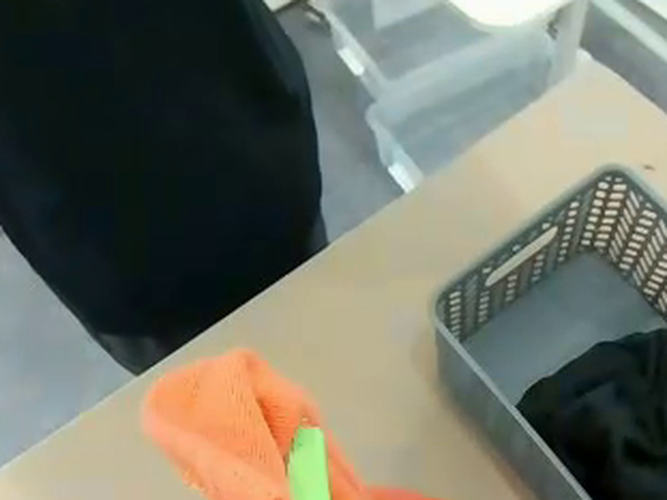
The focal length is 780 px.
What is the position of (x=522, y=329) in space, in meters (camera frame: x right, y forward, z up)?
(0.175, 0.702, -0.073)

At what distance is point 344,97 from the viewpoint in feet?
6.55

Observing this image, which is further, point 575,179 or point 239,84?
point 575,179

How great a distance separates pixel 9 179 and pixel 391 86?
4.503 ft

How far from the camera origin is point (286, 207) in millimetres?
784

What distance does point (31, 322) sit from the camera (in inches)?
68.97

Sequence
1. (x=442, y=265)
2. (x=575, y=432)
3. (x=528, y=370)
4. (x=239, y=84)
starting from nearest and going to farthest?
(x=575, y=432)
(x=239, y=84)
(x=528, y=370)
(x=442, y=265)

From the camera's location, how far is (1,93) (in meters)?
0.51

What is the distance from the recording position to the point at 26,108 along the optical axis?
1.726 feet

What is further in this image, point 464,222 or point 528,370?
point 464,222

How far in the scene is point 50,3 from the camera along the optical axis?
0.47m

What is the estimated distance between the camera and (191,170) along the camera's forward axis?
0.66 metres

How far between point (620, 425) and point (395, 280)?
28.8 cm

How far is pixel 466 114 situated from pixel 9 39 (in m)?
1.48

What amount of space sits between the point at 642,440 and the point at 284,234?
43.5 centimetres

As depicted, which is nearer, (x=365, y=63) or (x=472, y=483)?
(x=472, y=483)

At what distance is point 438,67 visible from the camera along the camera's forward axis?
1.89m

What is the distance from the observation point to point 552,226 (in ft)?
2.13

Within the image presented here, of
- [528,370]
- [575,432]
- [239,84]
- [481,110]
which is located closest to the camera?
[575,432]

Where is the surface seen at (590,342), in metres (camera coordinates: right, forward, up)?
(0.238, 0.689, -0.084)

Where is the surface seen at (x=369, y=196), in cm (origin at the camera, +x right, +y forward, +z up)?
(8.7, 183.4, 12.6)

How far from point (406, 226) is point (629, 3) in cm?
161.5

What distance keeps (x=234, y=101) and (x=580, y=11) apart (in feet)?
2.50
